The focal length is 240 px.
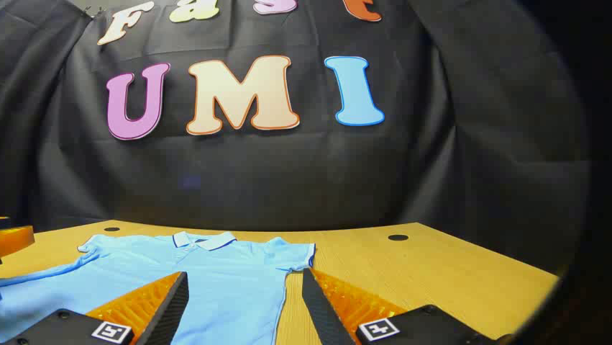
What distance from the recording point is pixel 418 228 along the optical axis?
21.53 inches

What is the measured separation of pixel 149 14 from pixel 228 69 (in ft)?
1.44

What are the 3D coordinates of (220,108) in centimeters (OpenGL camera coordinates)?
(-20.6, 18.3, -52.4)

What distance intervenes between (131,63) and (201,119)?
1.168ft

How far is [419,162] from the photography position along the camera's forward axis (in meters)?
0.61

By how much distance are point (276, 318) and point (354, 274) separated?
158 millimetres

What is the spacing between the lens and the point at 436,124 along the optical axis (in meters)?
0.60

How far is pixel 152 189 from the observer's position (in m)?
0.54

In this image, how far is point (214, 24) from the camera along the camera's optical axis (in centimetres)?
51.1

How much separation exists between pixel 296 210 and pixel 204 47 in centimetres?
57.1

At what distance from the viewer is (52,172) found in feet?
1.26

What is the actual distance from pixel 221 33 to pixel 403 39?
1.859ft

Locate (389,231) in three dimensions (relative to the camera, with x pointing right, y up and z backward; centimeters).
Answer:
(22.0, -16.5, -54.4)

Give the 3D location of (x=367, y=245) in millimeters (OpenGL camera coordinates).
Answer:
(137, -169, -450)

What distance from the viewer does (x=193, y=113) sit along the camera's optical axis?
0.53 meters

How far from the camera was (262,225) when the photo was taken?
579 millimetres

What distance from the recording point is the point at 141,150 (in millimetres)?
524

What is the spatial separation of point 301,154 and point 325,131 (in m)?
0.09
